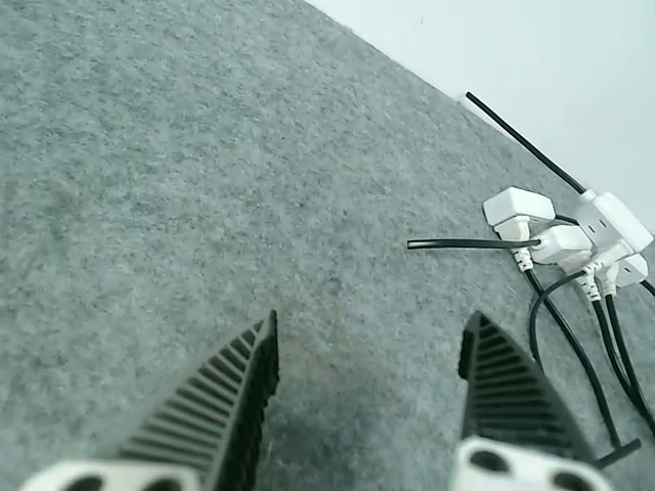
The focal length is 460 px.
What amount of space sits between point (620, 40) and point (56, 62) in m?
0.42

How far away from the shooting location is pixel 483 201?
1.231 feet

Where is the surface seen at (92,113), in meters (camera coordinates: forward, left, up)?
(0.226, 0.114, 0.065)

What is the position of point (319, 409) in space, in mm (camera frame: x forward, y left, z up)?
(204, 3, -72)

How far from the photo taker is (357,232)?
0.913 ft

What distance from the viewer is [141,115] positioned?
24.1 cm

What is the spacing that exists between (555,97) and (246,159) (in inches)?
12.69

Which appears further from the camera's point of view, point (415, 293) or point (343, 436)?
point (415, 293)

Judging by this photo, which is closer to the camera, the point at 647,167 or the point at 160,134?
the point at 160,134

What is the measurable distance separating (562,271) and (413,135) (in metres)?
0.16

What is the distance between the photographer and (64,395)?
0.523ft

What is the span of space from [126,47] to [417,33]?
25.6cm

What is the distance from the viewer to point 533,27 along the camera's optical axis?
1.288 ft

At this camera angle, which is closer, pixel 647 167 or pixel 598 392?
pixel 598 392

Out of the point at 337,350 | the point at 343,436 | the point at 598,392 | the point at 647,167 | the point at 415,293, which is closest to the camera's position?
the point at 343,436

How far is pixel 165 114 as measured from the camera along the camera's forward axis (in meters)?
0.25

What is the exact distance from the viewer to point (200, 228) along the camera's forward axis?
8.77 inches

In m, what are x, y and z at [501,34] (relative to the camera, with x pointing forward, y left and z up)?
(0.401, -0.153, 0.184)

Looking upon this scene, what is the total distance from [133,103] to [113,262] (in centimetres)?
9.7

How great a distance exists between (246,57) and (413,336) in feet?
0.70

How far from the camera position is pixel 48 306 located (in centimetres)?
17.1

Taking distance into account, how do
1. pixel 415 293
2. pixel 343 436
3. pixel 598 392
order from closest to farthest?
pixel 343 436
pixel 415 293
pixel 598 392

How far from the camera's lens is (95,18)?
26.2 cm
